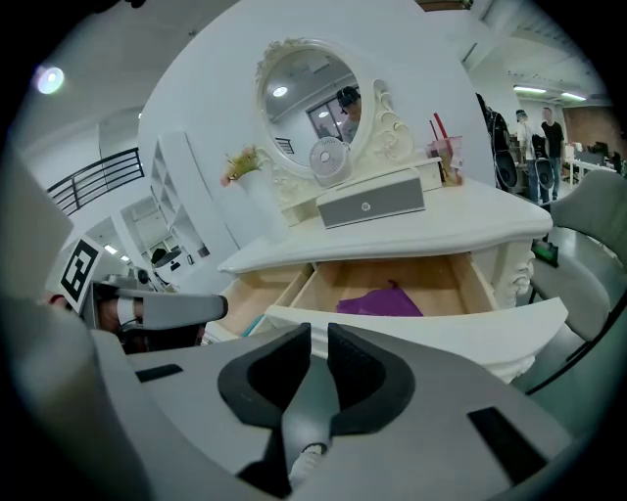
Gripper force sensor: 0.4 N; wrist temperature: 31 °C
How far into the scene is the purple cloth seen at [380, 302], counting from the camera? Reply in plain English.
=> Somewhere near 0.278 meters.
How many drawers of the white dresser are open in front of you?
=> Two drawers.
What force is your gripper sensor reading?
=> My gripper force sensor is reading 0.4 N.
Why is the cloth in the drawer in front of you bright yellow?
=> The cloth in the drawer is actually purple, not yellow.
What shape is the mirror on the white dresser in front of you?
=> The mirror is oval.
